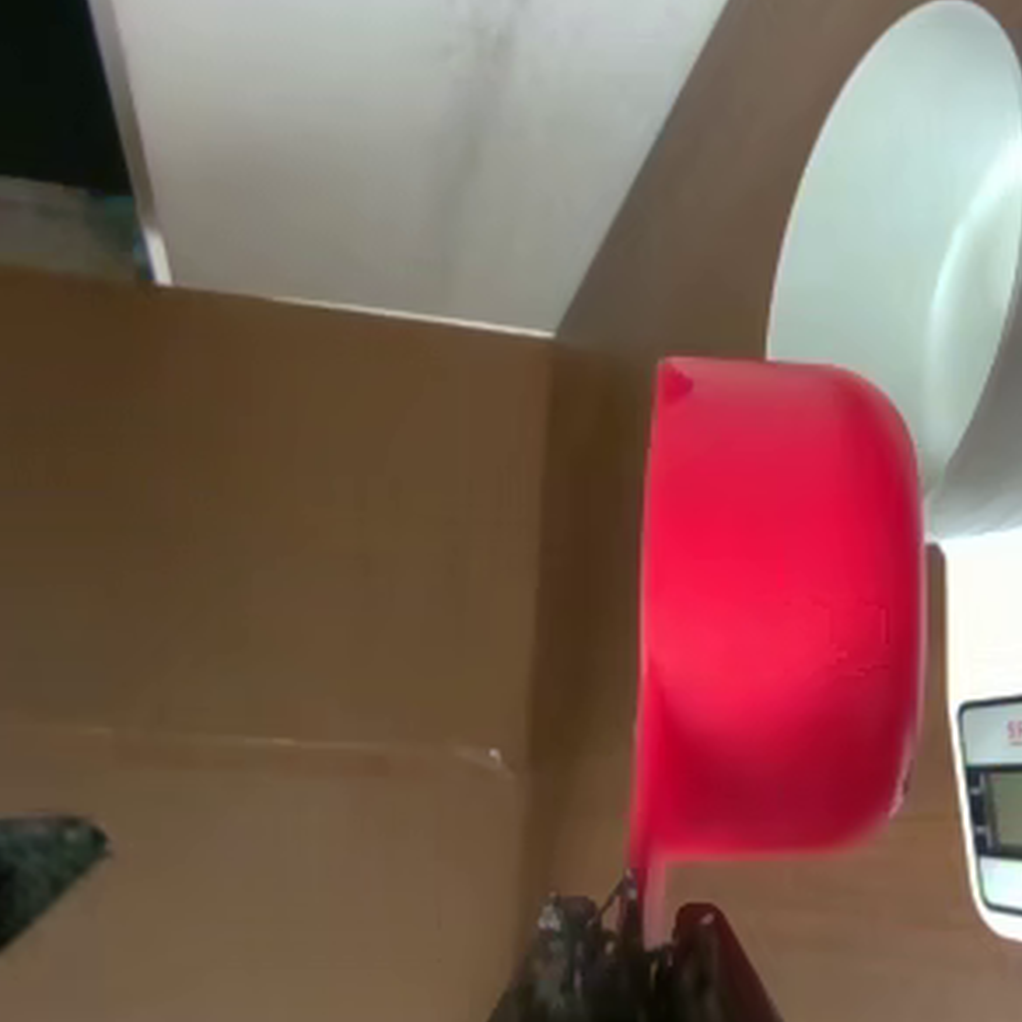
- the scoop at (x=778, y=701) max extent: 1.9 inches
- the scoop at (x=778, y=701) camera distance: 4.1 inches
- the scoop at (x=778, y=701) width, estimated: 1.0 inches
